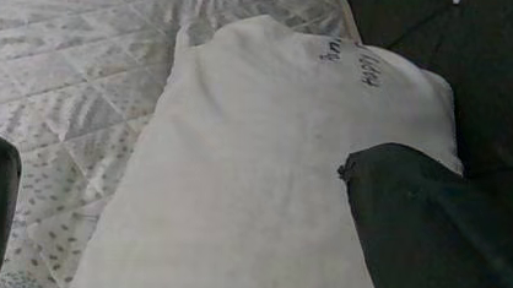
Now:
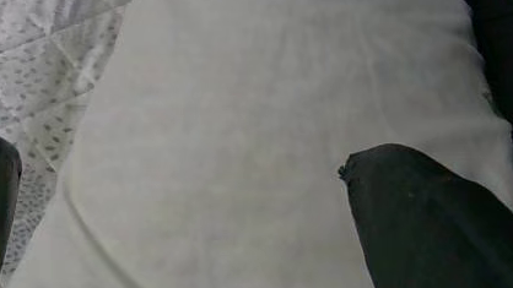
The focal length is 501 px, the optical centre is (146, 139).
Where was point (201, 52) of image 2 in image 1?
[212, 188]
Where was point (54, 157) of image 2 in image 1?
[56, 267]
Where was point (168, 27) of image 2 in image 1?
[181, 159]
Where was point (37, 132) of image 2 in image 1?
[42, 239]
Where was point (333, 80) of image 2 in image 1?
[335, 231]
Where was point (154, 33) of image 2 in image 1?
[167, 163]
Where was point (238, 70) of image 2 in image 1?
[246, 211]
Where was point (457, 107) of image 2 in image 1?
hidden
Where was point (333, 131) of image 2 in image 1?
[334, 284]
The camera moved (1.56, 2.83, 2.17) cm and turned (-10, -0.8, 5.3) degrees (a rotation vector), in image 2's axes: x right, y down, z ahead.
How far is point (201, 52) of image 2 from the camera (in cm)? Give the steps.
Match in image 1: (212, 188)
Lens distortion: small
With the camera's turn undone = (212, 188) rotated by (10, 0.8, -5.3) degrees = (219, 94)
Parallax in y = 94 − 52 = 42 px
Pixels from centre = 94 − 139 = -45 px
Depth = (focal length × move down − pixels from centre × move ahead) ÷ parallax = (501 × 2.83 − (-45) × 2.17) ÷ 42 = (1417.83 − (-97.65)) ÷ 42 = 1515.48 ÷ 42 = 36.1 cm
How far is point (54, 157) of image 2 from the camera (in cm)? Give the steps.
Match in image 1: (56, 267)
Lens distortion: small
With the camera's turn undone = (56, 267) rotated by (10, 0.8, -5.3) degrees = (74, 184)
Parallax in y = 184 − 157 = 27 px
Pixels from centre = 184 − 139 = 45 px
Depth = (focal length × move down − pixels from centre × move ahead) ÷ parallax = (501 × 2.83 − 45 × 2.17) ÷ 27 = (1417.83 − 97.65) ÷ 27 = 1320.18 ÷ 27 = 48.9 cm
